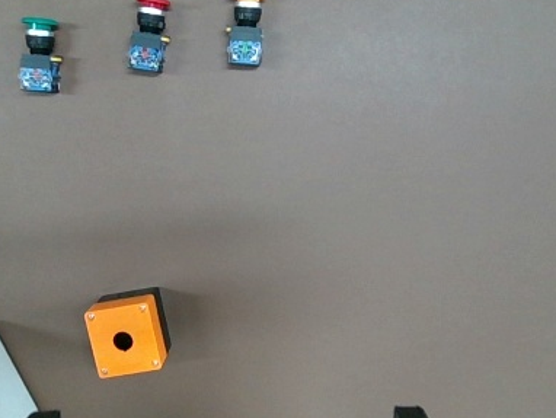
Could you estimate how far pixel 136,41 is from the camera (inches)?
around 23.4 in
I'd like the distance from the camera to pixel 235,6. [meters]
around 0.596 m
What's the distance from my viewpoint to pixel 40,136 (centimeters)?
around 63.9 cm
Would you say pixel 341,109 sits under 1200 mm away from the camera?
yes
